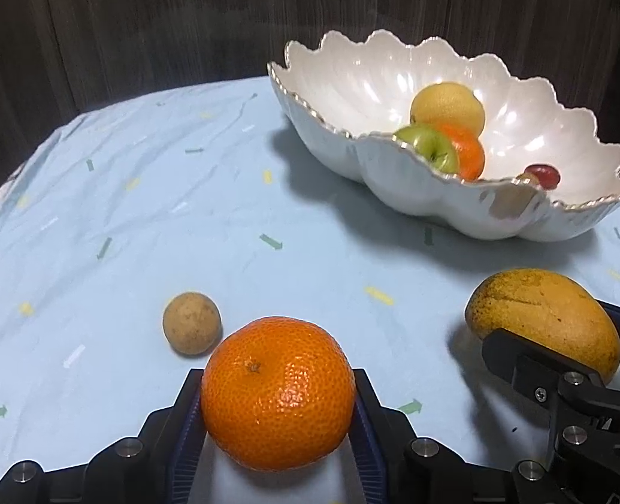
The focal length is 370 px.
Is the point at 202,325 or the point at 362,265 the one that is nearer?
the point at 202,325

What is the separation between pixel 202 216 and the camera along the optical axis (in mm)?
217

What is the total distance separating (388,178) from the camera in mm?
175

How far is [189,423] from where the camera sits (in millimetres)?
82

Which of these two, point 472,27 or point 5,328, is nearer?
point 5,328

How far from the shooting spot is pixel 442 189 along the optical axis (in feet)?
0.54

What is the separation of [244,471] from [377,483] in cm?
7.3

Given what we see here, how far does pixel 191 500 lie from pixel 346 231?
0.531 ft

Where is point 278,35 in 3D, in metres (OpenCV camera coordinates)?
(-0.038, -0.316, 0.467)

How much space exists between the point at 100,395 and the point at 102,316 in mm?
43

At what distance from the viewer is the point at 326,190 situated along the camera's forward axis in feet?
0.79

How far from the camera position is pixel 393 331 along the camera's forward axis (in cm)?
17.0

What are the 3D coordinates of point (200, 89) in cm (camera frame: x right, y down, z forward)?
(-11.5, -18.0, 36.2)

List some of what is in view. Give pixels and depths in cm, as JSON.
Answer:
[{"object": "small brown fruit", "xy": [190, 323], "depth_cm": 14.4}, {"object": "table", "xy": [160, 211], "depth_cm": 21.8}]

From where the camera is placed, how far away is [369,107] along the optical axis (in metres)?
0.32

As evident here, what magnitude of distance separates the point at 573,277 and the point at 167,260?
0.25 meters

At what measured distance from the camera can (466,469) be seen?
2.54 inches

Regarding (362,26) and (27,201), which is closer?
(27,201)
